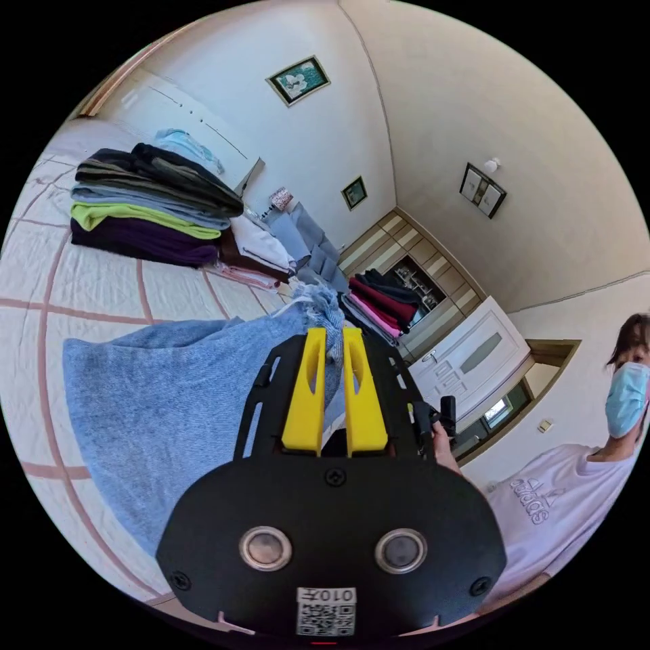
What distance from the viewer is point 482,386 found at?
1868 millimetres

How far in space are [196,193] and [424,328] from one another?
4.362 metres

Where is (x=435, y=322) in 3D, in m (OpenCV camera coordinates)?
(2.320, -0.207, 3.838)

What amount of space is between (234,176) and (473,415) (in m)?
3.968

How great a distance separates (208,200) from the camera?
12.17 inches

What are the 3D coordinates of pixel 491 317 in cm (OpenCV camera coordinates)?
(206.5, -18.9, 190.0)

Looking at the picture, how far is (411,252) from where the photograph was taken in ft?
12.905

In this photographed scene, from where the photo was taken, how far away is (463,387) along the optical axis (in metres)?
1.967

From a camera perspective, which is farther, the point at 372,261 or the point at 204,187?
the point at 372,261

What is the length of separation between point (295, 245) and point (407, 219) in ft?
10.888

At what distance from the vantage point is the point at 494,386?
1794mm

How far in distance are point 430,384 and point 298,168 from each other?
3.251 metres

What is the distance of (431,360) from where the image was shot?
2.209 meters

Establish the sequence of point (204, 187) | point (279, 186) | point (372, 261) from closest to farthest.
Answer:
point (204, 187)
point (279, 186)
point (372, 261)

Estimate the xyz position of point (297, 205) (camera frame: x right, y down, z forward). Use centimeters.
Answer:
(-46.0, -178.1, 231.5)

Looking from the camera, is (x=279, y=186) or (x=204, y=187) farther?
(x=279, y=186)

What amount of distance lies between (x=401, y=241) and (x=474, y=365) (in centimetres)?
322.2

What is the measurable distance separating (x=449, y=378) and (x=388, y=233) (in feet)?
11.408

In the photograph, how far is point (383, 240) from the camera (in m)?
4.061

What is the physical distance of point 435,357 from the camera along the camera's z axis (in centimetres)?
219.6

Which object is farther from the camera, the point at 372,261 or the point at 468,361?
the point at 372,261

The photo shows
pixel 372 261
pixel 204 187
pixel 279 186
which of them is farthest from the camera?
pixel 372 261

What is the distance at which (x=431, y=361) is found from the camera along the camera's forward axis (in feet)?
7.243
